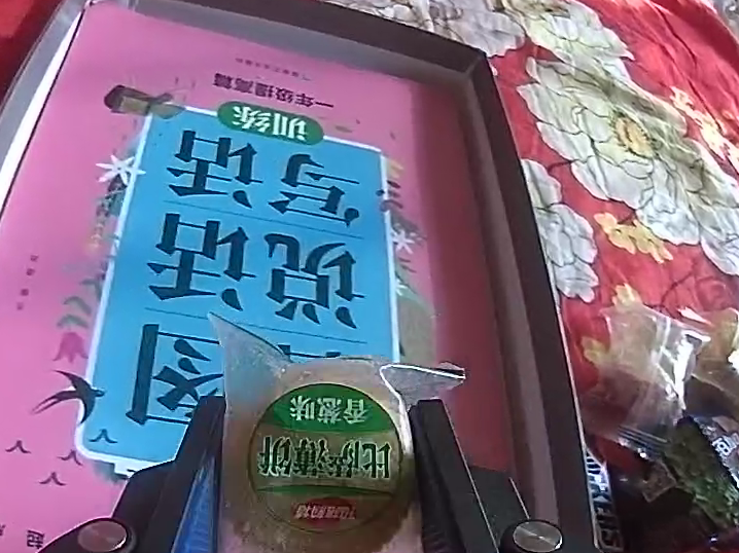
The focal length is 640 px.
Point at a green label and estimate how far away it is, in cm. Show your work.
Position in the image: (245, 116)
Edge pixels: (216, 111), (322, 132)
Span in pixels = √((322 - 216)² + (132 - 111)²) = 108 px
Real span ≈ 5.2 cm
Depth = focal length · real span / span in pixels = 640 · 5.2 / 108 = 30.8 cm
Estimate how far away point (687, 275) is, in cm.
31.9
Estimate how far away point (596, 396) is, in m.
0.245
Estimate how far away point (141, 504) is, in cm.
9.0
